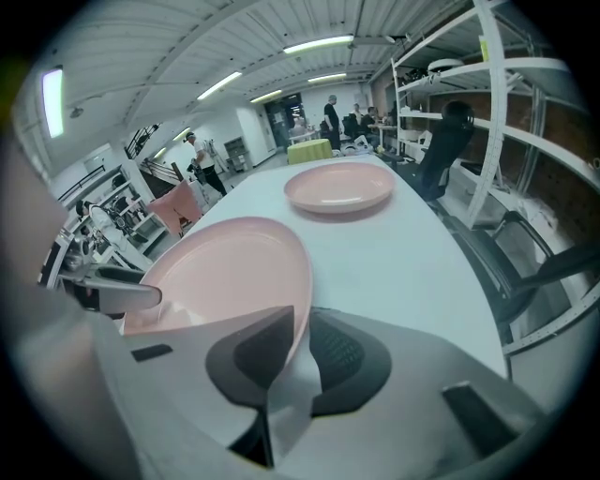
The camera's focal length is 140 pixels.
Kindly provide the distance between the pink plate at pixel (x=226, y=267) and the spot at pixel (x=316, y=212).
Roughly 18.1 centimeters.
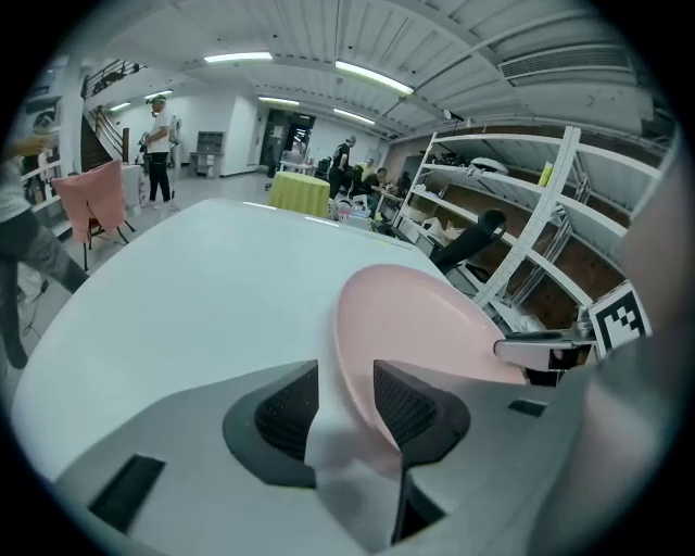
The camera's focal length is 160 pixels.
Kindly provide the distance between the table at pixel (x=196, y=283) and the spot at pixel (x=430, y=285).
Roughly 33.3 centimeters.
